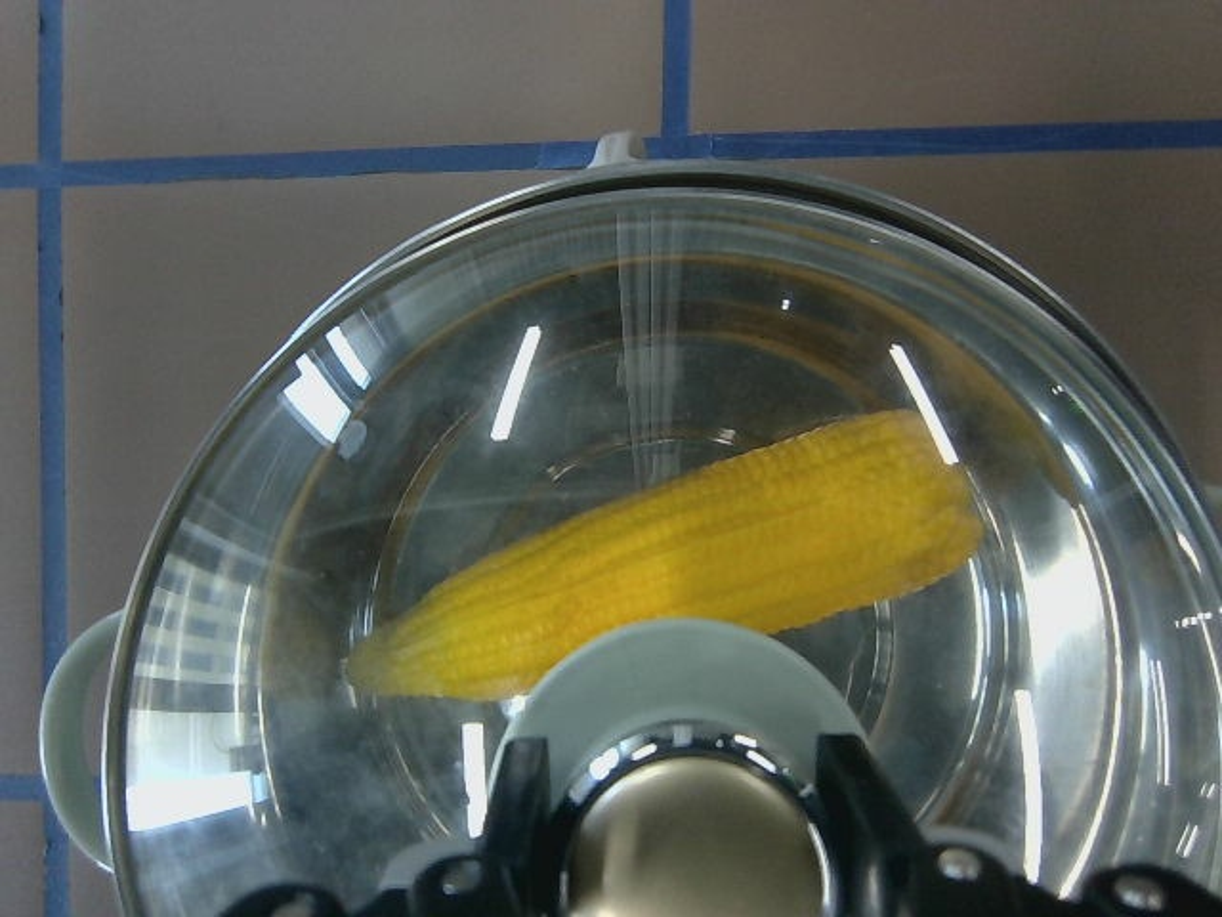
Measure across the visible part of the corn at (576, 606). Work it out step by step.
Actual size ≈ 17.5 cm
Edges: (352, 681), (964, 477)
Size in the image = √((964 − 352)² + (681 − 477)²) = 645 px
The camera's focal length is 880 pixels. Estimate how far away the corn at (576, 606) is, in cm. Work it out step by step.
Distance from the camera = focal length × actual size / size in the image = 880 × 17.5 / 645 = 23.9 cm
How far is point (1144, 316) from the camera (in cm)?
31.2
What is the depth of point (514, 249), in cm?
20.5
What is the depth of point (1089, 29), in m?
0.313
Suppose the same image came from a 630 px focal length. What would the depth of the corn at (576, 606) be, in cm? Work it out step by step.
Distance from the camera = focal length × actual size / size in the image = 630 × 17.5 / 645 = 17.1 cm
